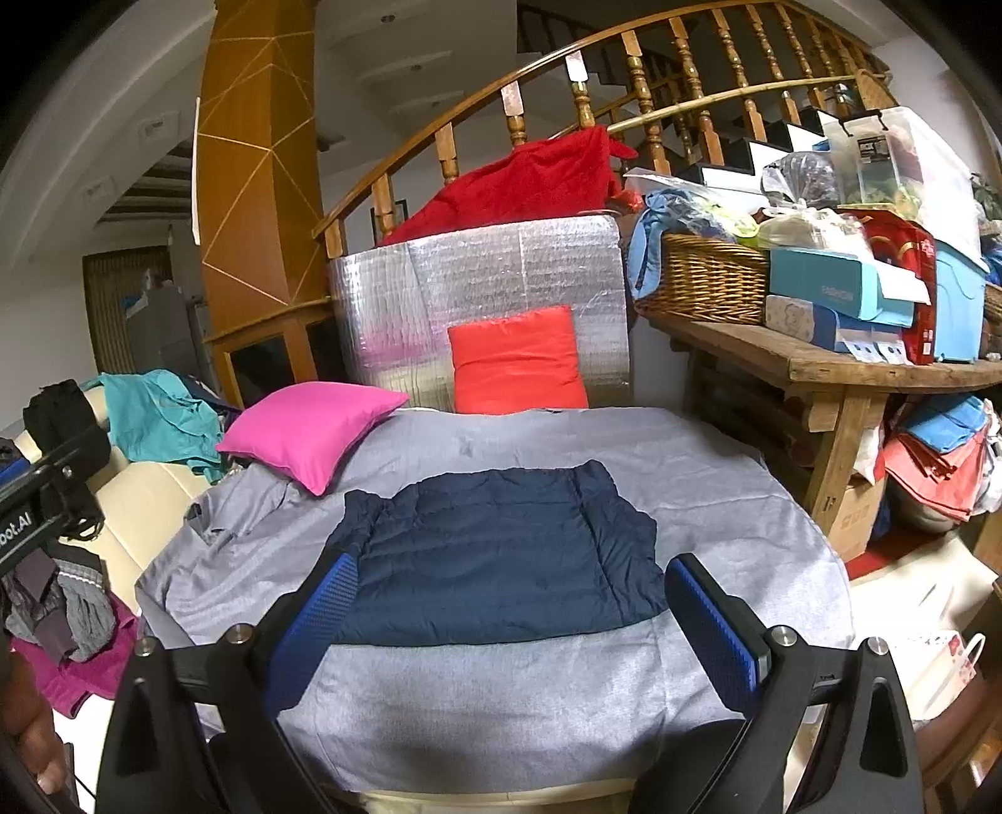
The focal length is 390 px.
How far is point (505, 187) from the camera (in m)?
1.060
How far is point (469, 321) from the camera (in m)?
1.253
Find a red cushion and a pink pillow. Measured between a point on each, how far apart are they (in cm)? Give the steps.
Red cushion: at (516, 363), depth ≈ 115.9 cm
Pink pillow: at (300, 427), depth ≈ 78.8 cm
Difference in the image plane ≈ 54.1 cm
Depth difference = 115.9 - 78.8 = 37.1 cm
Distance = sqrt(difference in the image plane^2 + depth difference^2) = sqrt(54.1^2 + 37.1^2) = 65.6 cm
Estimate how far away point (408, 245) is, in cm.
112.7
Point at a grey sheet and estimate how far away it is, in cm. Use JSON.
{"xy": [461, 719], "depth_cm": 33.4}
